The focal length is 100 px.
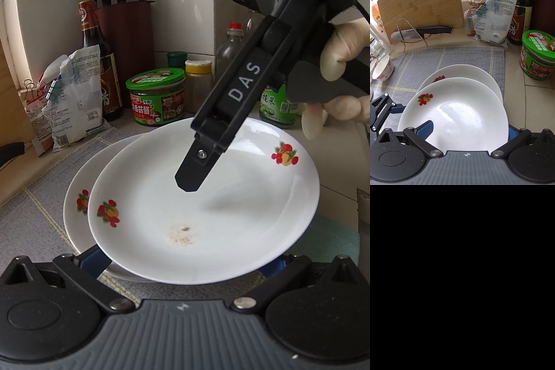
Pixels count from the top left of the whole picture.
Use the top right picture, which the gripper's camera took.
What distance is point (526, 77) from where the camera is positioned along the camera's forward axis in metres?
0.21

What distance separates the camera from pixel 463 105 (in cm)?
16.1

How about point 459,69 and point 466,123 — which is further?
point 459,69

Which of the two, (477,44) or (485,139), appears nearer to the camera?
(485,139)

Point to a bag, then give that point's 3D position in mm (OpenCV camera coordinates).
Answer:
(493, 21), at (75, -180, 215)

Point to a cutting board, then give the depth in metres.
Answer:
[421, 12], 0.251 metres

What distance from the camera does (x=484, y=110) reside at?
141mm

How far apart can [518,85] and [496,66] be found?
71 mm

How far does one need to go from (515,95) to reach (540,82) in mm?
78

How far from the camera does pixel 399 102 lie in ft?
0.91

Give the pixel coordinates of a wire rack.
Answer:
[414, 30]

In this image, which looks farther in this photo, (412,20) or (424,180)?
(412,20)

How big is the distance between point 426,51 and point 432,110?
10.04 inches

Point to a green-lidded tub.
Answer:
(540, 55)

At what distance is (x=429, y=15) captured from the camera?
0.838ft

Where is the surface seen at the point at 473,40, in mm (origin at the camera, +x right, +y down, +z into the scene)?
(33, -166, 308)

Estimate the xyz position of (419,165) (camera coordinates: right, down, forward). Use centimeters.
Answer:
(-2.3, 3.8, 4.2)

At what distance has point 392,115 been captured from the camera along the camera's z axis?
266 mm

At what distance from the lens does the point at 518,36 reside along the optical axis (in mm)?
225

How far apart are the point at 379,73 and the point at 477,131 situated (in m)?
0.45

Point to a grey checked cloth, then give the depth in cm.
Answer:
[421, 63], 32.0 cm

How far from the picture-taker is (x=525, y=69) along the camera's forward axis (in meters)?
0.21
